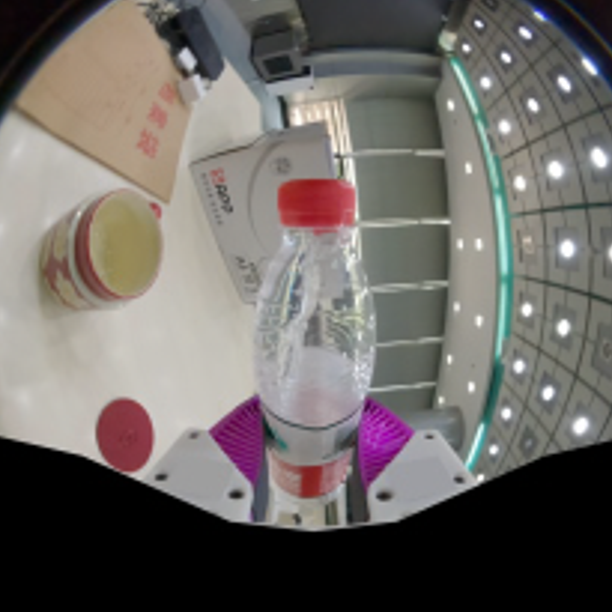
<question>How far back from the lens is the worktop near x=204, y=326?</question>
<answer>0.40 metres.</answer>
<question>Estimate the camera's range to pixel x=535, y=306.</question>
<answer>1.96 metres.</answer>
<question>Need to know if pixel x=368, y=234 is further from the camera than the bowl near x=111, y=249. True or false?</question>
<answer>True.</answer>
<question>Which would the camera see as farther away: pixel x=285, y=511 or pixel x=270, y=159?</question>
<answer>Pixel x=285, y=511.</answer>
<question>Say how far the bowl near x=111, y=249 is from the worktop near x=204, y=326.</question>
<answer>0.28 metres.</answer>
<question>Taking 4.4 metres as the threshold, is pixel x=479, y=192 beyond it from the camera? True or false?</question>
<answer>False.</answer>
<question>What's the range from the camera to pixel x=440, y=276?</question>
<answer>4.81 metres.</answer>
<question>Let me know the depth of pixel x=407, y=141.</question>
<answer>3.84 metres.</answer>
